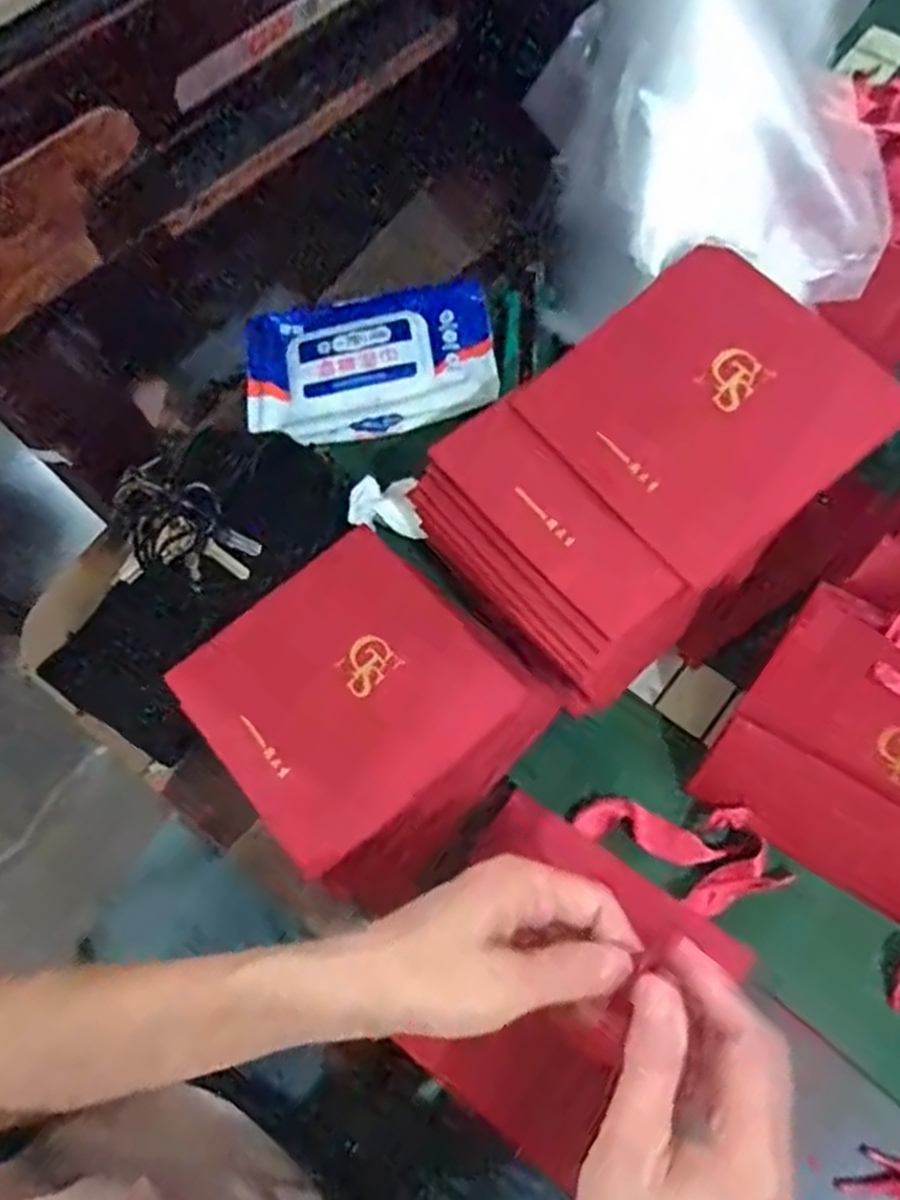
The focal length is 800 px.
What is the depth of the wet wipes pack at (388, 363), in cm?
53.0
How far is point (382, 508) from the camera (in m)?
0.469
